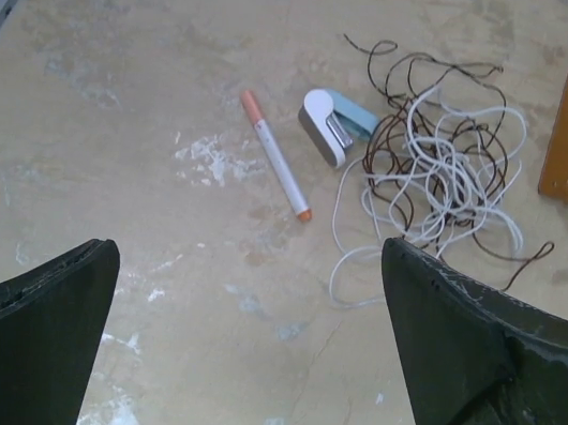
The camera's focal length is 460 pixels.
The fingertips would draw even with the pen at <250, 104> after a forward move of 0.23 m.
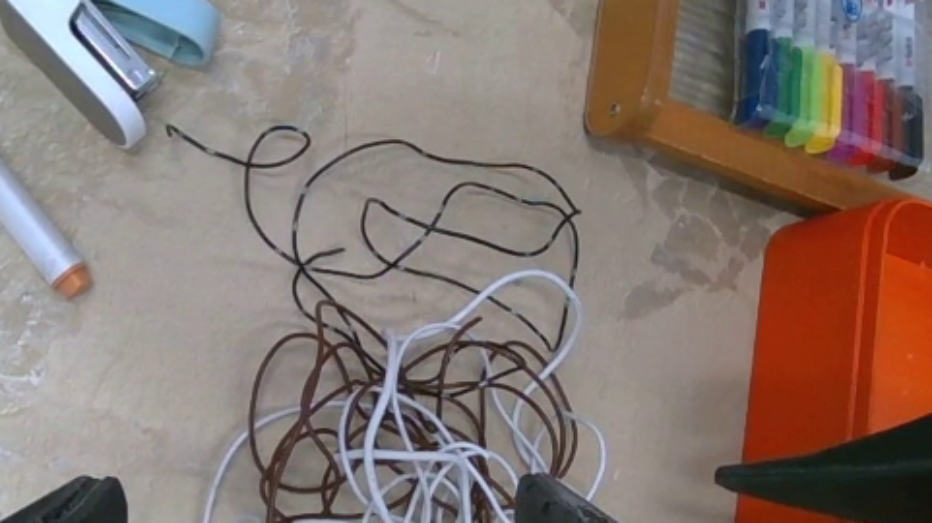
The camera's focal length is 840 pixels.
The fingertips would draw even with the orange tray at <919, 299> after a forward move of 0.22 m.
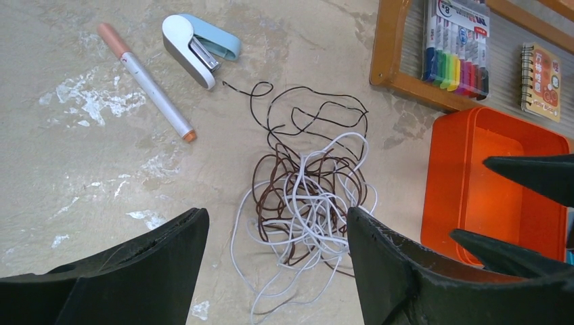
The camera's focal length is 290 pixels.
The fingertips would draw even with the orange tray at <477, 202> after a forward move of 0.15 m.
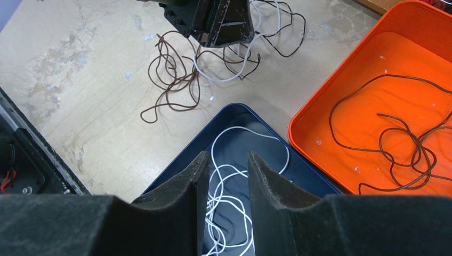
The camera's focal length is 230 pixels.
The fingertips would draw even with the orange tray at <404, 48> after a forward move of 0.16 m.
